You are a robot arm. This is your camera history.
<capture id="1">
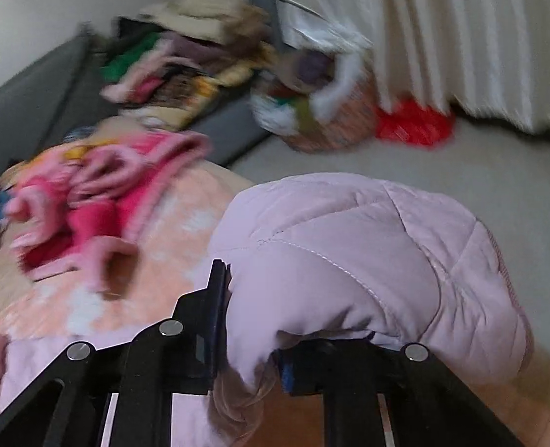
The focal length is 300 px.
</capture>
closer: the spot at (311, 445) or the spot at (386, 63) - the spot at (311, 445)
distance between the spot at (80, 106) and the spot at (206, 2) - 95 centimeters
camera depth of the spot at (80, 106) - 142 centimeters
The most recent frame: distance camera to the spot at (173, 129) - 127 centimeters
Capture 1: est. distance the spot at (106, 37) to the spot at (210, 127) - 111 centimeters
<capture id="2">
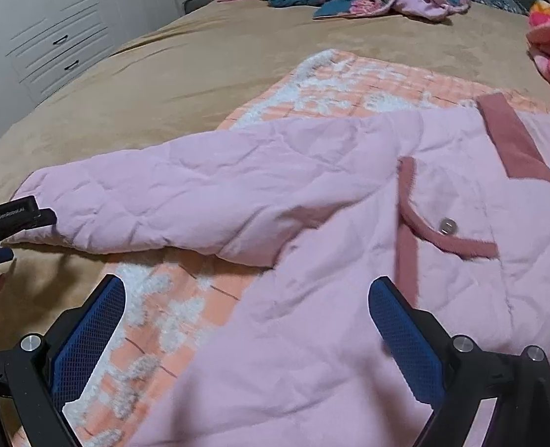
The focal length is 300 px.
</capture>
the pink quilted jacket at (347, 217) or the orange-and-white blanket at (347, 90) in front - the pink quilted jacket
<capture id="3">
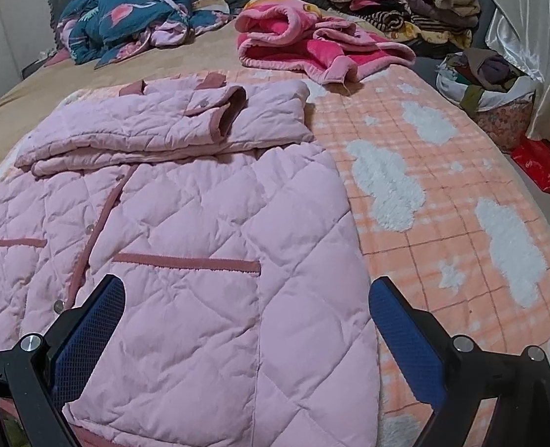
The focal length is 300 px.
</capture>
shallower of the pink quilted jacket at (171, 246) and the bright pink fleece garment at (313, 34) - the pink quilted jacket
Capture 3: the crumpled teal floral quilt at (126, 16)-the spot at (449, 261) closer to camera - the spot at (449, 261)
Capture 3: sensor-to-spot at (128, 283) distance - 24 centimeters
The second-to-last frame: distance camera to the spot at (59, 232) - 27 centimeters
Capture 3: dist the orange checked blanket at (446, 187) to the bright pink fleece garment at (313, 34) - 58 centimeters
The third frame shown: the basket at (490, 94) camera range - 103 centimeters
